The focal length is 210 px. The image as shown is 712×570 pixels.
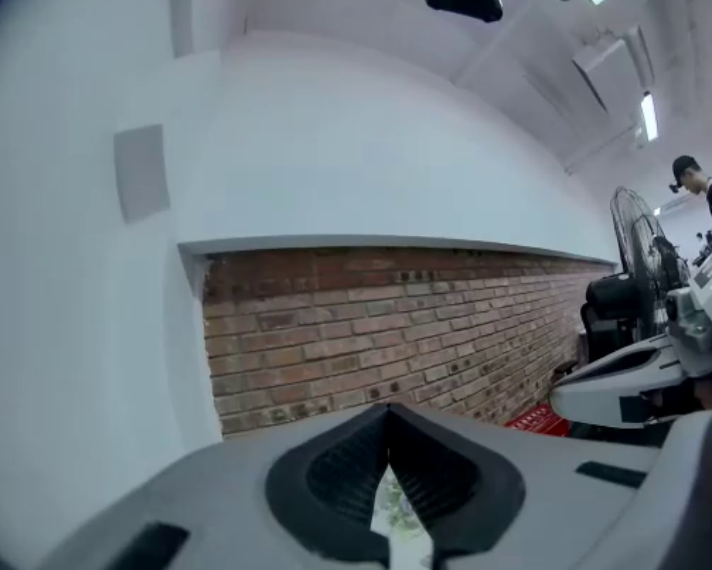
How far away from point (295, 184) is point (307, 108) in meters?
0.44

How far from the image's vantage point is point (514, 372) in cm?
88.7

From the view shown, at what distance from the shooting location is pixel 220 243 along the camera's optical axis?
1.873ft

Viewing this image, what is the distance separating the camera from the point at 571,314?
1251 mm

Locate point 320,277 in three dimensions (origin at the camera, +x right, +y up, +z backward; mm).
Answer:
(-124, 25, -752)

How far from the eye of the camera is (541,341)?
1.03 m

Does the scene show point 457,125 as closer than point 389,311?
No

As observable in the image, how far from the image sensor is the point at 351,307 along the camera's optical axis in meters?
0.75

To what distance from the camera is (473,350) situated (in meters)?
0.85

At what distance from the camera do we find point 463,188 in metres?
0.93

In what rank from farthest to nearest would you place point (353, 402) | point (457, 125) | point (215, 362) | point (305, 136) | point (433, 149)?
point (457, 125)
point (433, 149)
point (305, 136)
point (353, 402)
point (215, 362)

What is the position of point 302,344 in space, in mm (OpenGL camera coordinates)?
(-175, -189, -669)

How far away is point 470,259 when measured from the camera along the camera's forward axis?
100.0 cm

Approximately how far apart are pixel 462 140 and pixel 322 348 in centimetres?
139.5

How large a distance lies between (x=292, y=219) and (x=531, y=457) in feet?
2.21

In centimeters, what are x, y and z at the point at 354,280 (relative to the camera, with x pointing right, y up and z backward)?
(-0.6, 1.6, -78.5)

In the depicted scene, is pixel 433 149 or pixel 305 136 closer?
pixel 305 136

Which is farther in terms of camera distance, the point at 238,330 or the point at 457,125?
the point at 457,125

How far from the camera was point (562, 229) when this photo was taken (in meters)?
1.32

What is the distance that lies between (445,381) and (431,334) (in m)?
0.20

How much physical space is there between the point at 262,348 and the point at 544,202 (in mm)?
2129

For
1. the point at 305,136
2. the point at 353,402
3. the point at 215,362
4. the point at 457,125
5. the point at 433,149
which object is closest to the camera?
the point at 215,362

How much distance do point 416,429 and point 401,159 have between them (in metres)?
0.99
